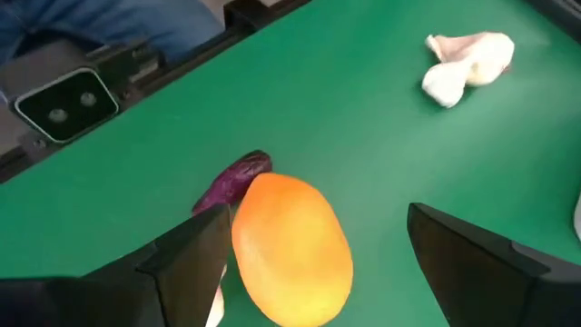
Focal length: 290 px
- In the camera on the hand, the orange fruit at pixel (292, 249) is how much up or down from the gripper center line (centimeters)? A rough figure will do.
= 3 down
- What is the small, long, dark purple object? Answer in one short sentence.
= It looks like a small toy eggplant.
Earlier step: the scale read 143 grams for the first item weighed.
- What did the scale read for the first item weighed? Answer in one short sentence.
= The scale read 143 grams.
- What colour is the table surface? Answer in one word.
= Green
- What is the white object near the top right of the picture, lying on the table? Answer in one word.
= Garlic
